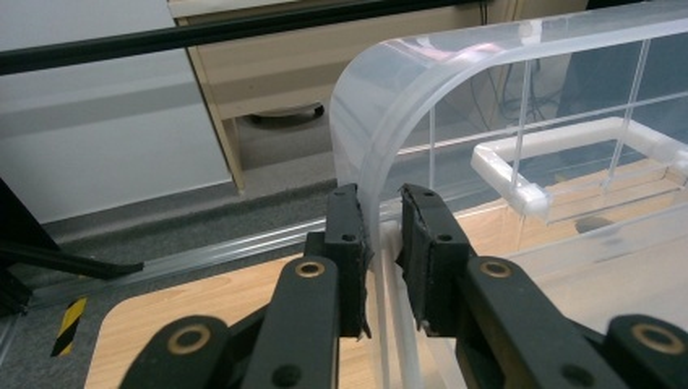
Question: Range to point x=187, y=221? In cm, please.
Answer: 135.0 cm

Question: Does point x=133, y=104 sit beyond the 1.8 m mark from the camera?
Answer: No

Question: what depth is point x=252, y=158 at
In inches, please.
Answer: 64.4 in

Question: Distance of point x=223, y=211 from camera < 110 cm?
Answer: No

